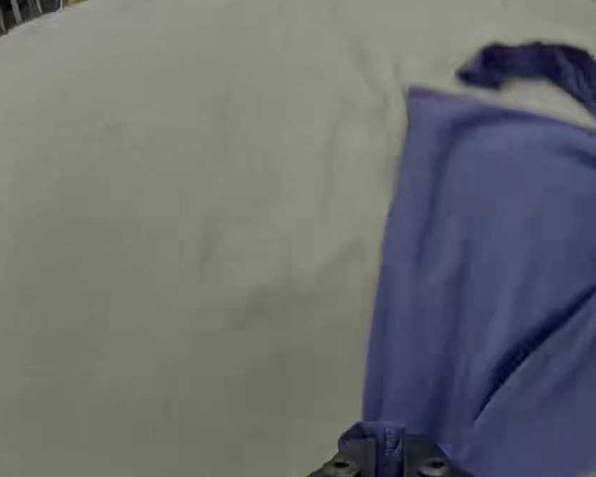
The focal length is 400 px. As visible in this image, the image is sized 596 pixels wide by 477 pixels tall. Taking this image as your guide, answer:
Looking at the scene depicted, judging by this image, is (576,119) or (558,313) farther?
(576,119)

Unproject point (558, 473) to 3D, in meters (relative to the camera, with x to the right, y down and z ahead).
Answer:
(0.111, 0.106, 0.132)

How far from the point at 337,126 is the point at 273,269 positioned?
6.51 inches

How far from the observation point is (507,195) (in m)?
0.259

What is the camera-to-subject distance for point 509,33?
54.4 centimetres

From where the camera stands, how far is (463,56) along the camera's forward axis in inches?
18.29

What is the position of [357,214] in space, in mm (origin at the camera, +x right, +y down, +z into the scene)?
(40, -17, 271)

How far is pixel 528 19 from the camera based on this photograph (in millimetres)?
617

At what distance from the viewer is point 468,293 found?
0.206m

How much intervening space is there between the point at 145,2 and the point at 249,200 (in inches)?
33.22

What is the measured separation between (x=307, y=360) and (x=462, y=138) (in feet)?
0.735

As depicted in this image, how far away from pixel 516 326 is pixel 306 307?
11.4cm

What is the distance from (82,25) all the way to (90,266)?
0.834 meters

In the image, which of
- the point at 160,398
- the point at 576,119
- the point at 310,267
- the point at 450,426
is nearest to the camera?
the point at 450,426

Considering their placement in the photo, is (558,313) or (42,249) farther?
(42,249)

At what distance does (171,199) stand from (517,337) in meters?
0.255

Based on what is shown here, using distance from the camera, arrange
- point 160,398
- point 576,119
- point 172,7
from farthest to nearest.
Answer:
point 172,7, point 576,119, point 160,398

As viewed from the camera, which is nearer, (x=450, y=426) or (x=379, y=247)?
(x=450, y=426)

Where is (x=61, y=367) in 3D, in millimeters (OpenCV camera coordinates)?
(-146, 73, 214)

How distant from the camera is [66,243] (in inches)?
11.28

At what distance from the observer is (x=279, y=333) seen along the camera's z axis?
0.215 m

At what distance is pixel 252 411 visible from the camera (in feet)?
0.613

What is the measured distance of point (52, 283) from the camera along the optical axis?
0.260 meters
